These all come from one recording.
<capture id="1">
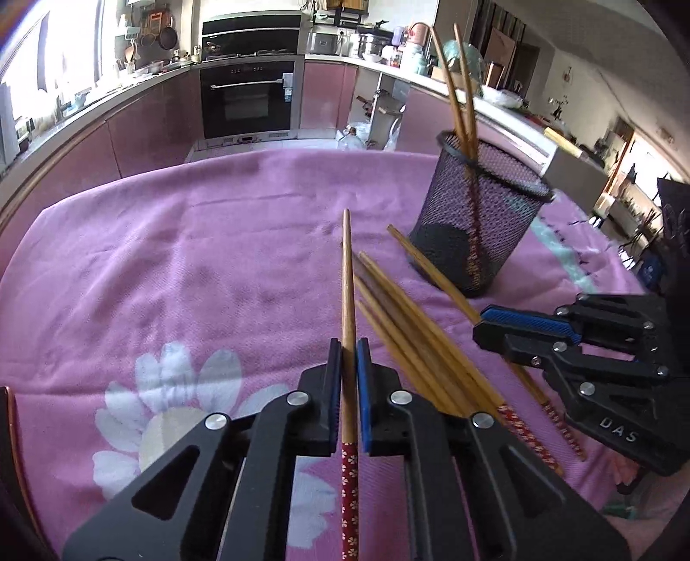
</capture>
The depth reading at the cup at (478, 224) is 5.3 inches.
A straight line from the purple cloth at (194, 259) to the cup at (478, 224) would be 7.2 inches long.
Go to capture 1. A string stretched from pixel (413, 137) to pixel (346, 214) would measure 45.3 inches.
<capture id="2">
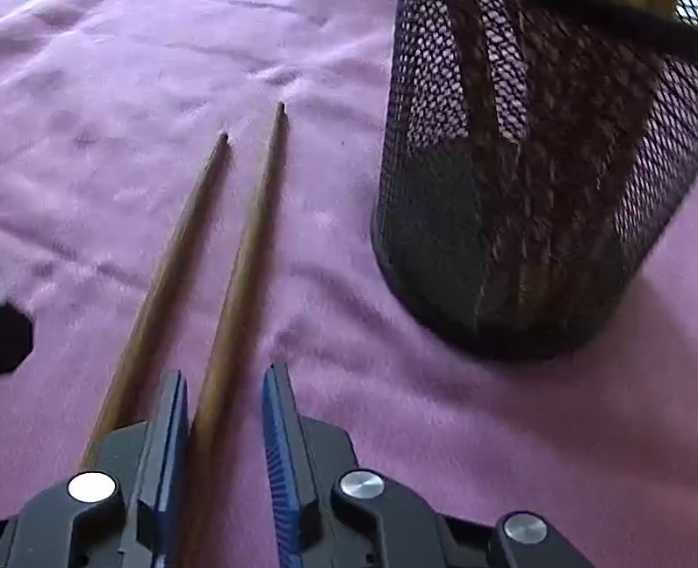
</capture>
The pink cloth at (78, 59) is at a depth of 8.1 inches.
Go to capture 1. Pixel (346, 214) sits 8.0 inches from the camera.
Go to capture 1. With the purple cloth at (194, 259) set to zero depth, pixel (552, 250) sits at 3.1 inches.
